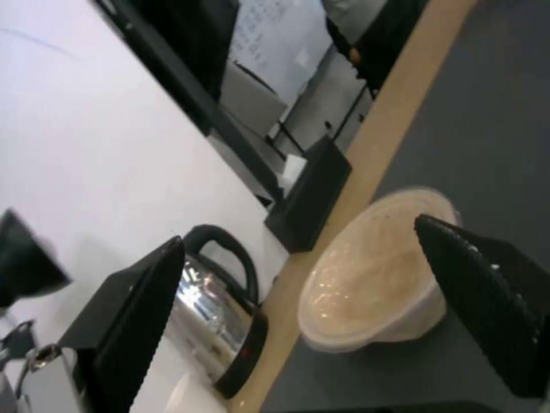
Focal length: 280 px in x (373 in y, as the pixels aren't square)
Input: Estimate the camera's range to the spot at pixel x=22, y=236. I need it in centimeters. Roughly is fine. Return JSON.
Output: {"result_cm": 38}
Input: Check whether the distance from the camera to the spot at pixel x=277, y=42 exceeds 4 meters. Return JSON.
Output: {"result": false}
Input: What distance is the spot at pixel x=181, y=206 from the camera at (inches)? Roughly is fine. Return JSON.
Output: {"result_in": 26}
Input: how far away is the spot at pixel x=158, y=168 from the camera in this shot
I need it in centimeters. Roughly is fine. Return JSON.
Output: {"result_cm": 64}
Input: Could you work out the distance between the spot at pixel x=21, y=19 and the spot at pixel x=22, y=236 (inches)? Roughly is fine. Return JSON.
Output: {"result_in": 16}
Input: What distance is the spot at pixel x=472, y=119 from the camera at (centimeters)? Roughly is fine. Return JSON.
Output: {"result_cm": 40}
